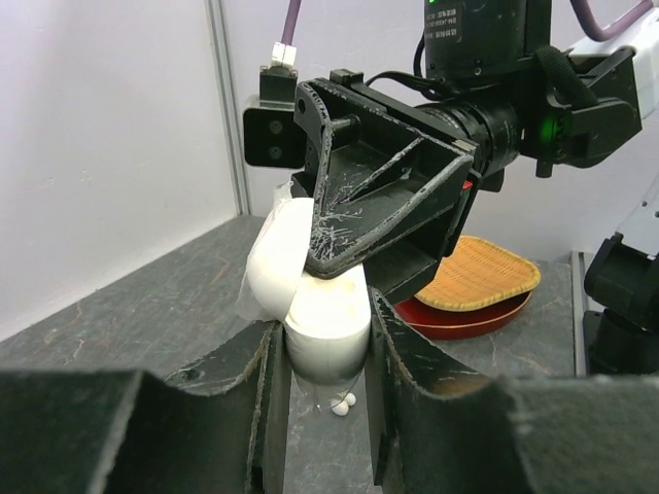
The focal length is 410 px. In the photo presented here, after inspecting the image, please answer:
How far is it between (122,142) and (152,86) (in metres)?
0.124

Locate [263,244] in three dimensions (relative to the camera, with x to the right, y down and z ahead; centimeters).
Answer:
(-2.2, -0.1, 12.0)

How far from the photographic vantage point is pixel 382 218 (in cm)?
15.2

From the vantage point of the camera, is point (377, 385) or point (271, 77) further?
point (271, 77)

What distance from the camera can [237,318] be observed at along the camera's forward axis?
1.908 feet

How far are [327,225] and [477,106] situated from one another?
0.475 ft

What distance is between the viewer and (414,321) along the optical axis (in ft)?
1.784

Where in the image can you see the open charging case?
(309,278)

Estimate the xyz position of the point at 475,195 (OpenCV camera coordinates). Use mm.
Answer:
(65, -25, 187)

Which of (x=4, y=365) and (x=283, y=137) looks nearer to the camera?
(x=283, y=137)

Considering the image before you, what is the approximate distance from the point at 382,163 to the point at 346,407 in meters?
0.311

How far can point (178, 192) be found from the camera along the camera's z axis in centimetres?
83.7

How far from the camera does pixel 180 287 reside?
2.201 feet

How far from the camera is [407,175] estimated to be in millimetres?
176

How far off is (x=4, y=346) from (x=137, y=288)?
18.8 centimetres

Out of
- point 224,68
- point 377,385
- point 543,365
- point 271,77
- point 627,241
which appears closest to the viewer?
point 377,385

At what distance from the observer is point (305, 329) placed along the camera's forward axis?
110 mm

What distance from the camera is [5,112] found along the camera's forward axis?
55.0cm
